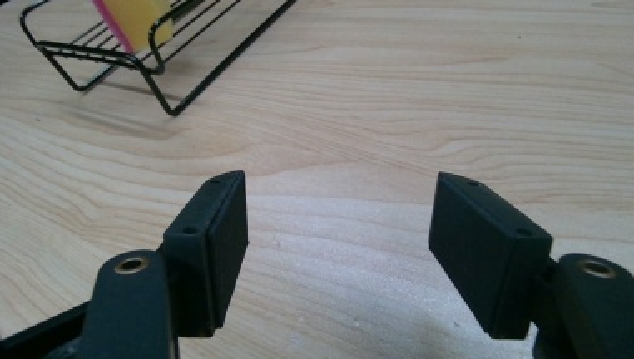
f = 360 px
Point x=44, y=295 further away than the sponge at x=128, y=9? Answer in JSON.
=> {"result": false}
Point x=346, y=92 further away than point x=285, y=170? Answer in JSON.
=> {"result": true}
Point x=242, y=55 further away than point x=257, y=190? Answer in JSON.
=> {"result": true}
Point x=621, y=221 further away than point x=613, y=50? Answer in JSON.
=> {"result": false}
